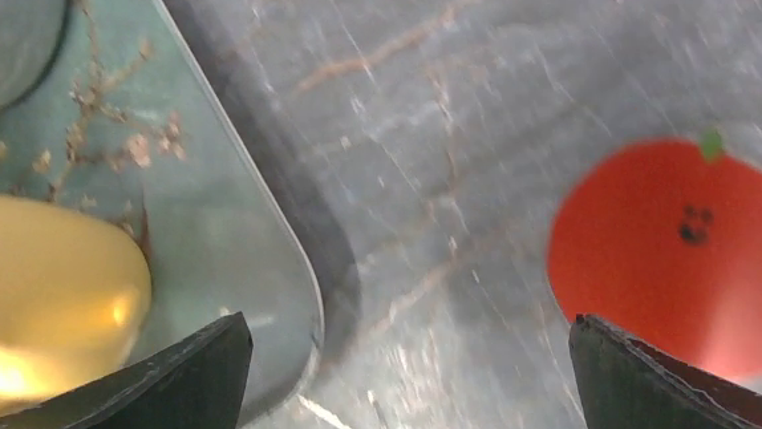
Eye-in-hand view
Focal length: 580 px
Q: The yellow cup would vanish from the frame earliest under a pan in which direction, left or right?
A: Right.
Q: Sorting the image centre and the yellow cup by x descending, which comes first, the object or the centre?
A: The centre.
